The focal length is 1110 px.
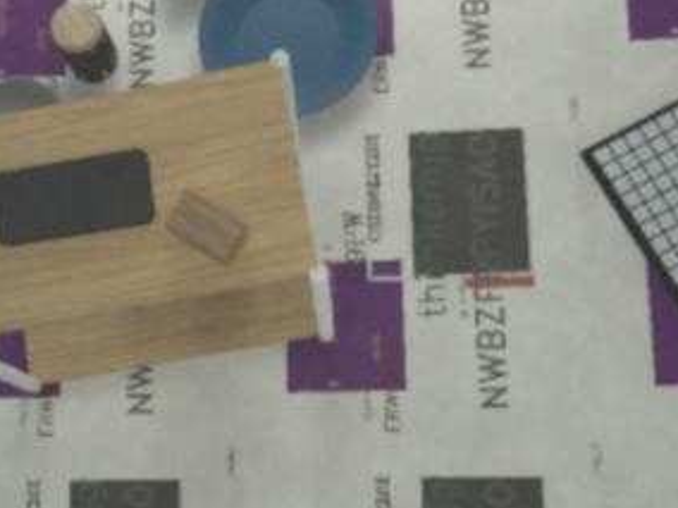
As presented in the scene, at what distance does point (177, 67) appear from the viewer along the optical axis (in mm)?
1325

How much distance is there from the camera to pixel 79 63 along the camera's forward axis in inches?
49.47

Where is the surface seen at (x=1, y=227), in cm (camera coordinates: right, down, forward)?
(-29.5, -2.4, 94.9)

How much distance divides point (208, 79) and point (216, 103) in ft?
0.077

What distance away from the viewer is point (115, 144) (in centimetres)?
97.4

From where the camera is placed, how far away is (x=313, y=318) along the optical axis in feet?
4.064

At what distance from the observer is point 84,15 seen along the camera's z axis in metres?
1.231

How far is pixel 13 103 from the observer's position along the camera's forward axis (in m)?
1.312

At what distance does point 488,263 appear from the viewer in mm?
1264

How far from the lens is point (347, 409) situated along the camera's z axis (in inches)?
48.30

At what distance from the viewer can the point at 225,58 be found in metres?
1.316

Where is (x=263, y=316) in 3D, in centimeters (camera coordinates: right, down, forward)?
(-8.4, 6.9, 124.0)

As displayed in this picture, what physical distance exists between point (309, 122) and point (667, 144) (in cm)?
39.0

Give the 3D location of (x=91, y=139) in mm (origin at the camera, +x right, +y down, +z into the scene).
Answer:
(-219, -103, 976)
